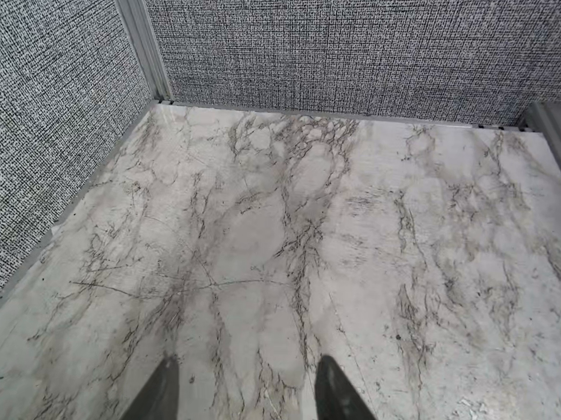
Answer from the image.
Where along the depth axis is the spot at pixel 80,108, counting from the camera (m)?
0.466 m.

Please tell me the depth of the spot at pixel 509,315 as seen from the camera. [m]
About 0.355 m.

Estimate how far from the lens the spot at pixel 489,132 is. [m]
0.531 m, roughly.

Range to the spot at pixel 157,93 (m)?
About 0.643 m from the camera.

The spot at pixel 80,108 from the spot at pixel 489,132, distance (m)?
Around 0.673 m, point to point.

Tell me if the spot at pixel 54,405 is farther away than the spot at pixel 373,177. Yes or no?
No.

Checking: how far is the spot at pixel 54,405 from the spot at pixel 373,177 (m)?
About 0.474 m, straight-line.

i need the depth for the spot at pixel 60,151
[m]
About 0.441 m.

